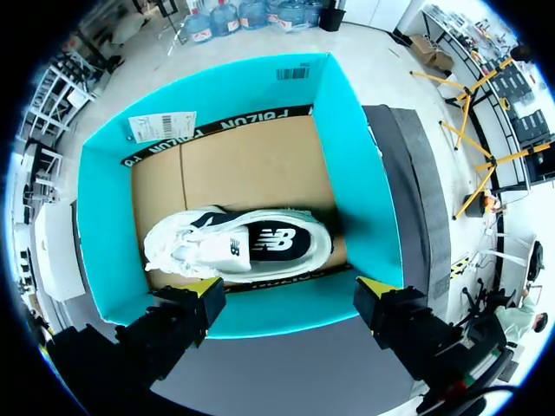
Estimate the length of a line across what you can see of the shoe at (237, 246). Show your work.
Real span ~ 8.0 cm
Opposite edges: (236, 282), (239, 212)
Apparent span = sqrt((239 - 236)**2 + (282 - 212)**2) = 70 px
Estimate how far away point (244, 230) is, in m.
0.218
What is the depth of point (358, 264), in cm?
24.6
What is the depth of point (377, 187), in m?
0.160
